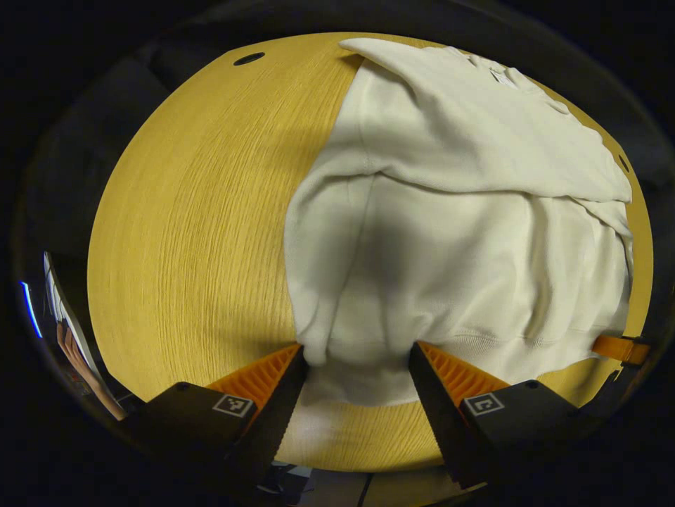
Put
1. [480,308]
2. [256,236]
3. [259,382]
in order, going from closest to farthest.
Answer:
[259,382] < [480,308] < [256,236]

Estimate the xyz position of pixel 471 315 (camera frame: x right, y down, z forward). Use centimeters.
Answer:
(8.2, 4.4, 11.7)

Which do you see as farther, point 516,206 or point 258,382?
point 516,206

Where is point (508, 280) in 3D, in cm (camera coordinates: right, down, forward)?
(10.8, 1.9, 11.2)

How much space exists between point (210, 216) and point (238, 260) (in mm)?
53

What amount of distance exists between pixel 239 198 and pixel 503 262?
0.659 feet

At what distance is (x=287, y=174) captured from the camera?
16.2 centimetres

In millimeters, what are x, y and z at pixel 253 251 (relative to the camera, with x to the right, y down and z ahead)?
(-64, -2, 162)

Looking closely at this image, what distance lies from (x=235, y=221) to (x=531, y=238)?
22.9 centimetres

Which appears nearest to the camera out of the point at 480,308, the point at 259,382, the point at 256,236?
the point at 259,382

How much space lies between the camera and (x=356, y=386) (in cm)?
12.9

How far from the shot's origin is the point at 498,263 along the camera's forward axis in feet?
0.380

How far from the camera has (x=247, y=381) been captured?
0.263ft

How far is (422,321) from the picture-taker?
4.78 inches

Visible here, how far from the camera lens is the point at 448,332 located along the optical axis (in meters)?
0.119

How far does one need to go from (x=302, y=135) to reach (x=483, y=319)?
208 millimetres

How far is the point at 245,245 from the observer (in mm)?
163

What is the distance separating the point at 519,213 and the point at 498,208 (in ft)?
0.071

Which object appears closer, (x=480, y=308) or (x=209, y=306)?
(x=480, y=308)

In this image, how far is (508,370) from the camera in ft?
0.355

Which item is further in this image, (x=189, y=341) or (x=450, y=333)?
(x=189, y=341)

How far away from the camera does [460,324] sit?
11.8cm

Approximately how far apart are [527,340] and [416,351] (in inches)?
3.63
